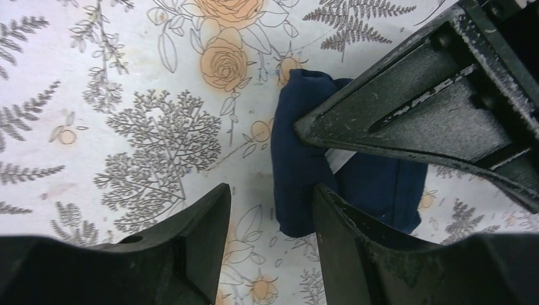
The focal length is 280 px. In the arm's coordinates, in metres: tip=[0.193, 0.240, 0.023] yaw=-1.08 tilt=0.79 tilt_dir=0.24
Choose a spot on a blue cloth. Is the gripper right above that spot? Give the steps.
Blue cloth: pixel (379, 182)
Where the gripper would land: (262, 181)
Gap right in the picture ≈ 0.074 m
Gap up in the picture ≈ -0.002 m
Picture right, in the arm's axes = (cos(yaw), sin(yaw)) = (cos(-1.08), sin(-1.08)) = (0.471, -0.882)
Picture up, in the arm's axes = (-sin(yaw), cos(yaw)) = (0.882, 0.471)
Move = gap right × picture right + gap up × picture up = 0.074 × (0.471, -0.882) + (-0.002) × (0.882, 0.471) = (0.033, -0.066) m
Target = tip + move = (0.193, 0.240) + (0.033, -0.066) = (0.226, 0.174) m
Length of the move = √(0.033² + (-0.066)²) = 0.074 m
Lined up (within 0.02 m)? 0.074 ≥ 0.02, so no
